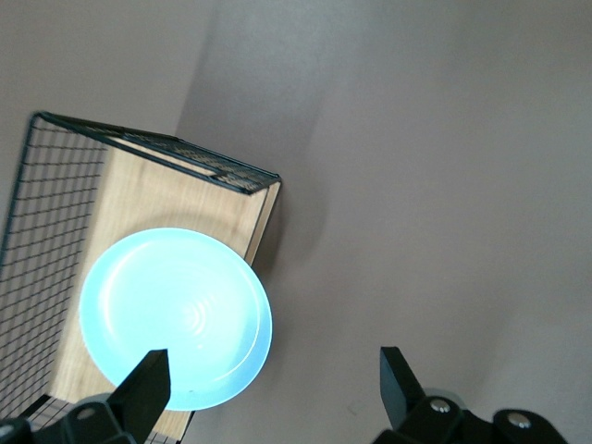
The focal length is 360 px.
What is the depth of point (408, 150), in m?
0.476
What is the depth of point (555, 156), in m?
0.470
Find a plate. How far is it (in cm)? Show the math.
Pixel: (171, 289)
Endpoints: (87, 277), (266, 357)
Size in pixels = sqrt((266 - 87)**2 + (357 - 277)**2) = 196 px
Real size ~ 18.6 cm
Distance from the camera = focal length * real size / size in pixels = 360 * 18.6 / 196 = 34.2 cm
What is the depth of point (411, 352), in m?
0.530
